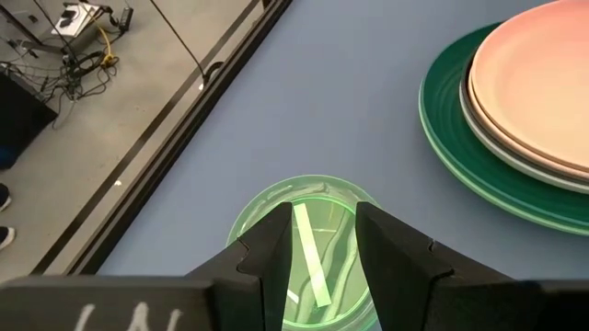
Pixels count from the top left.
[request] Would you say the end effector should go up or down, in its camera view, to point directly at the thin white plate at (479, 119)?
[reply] up
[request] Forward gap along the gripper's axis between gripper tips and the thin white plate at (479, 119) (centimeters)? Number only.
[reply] 14.6
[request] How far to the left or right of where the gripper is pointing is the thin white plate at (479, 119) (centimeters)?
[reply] right by 13.9
